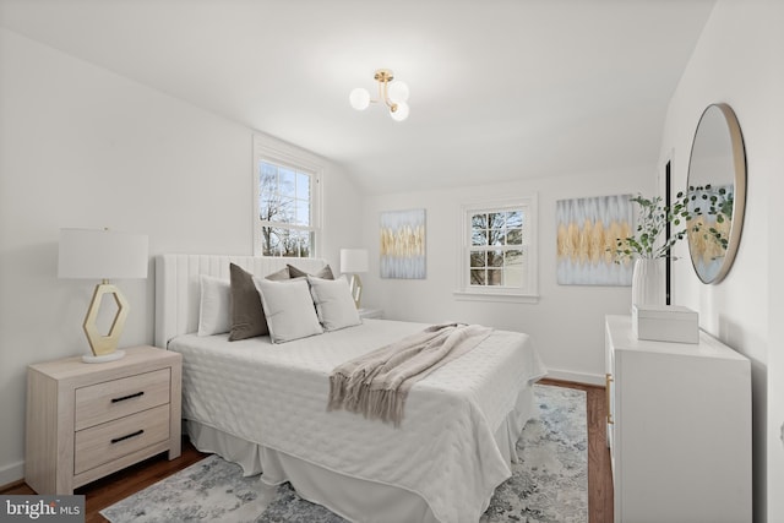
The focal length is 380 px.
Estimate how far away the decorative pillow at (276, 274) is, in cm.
322.3
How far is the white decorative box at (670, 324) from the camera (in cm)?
168.2
